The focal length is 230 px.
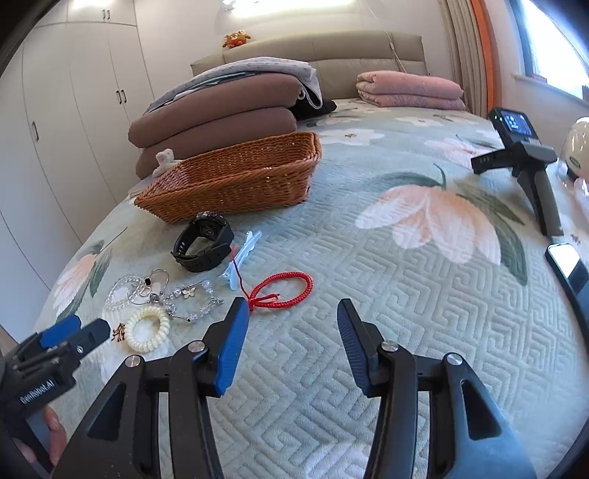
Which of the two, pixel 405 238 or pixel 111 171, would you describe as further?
pixel 111 171

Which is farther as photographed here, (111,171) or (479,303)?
(111,171)

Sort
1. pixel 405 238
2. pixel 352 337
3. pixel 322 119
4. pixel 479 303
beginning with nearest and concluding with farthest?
1. pixel 352 337
2. pixel 479 303
3. pixel 405 238
4. pixel 322 119

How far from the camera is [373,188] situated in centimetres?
29.7

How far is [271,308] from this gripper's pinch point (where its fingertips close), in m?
0.055

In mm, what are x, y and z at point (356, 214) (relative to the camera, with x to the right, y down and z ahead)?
(73, -35, 255)

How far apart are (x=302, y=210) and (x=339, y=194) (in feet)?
0.193

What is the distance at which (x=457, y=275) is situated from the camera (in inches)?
6.40

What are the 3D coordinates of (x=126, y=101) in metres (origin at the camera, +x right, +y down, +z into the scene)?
(-1.336, -1.143, 1.152)

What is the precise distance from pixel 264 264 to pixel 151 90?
2318mm

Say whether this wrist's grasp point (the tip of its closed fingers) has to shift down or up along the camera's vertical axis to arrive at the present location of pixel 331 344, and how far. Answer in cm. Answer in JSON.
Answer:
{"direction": "down", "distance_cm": 3.3}

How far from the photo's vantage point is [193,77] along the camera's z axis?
62.9 centimetres

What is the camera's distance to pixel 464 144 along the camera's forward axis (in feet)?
1.392

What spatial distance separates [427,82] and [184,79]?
1.904 metres

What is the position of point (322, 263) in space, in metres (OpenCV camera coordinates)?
(0.027, 0.017, 0.207)

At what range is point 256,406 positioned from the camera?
118mm

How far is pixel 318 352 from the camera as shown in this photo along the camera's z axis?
0.468 feet

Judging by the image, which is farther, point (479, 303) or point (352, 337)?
point (479, 303)

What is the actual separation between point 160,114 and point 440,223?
835mm

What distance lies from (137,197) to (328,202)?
0.289 m

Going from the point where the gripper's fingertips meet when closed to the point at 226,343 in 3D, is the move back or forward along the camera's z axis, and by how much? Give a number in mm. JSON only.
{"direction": "back", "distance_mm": 51}

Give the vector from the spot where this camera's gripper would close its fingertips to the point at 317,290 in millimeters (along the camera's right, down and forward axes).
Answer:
(19, 1, 55)

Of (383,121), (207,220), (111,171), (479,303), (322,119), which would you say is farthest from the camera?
(111,171)

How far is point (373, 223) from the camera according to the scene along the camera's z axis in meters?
0.237

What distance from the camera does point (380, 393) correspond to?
6.2 cm

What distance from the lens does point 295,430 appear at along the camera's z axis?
0.103 m

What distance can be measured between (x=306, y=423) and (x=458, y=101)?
160.3cm
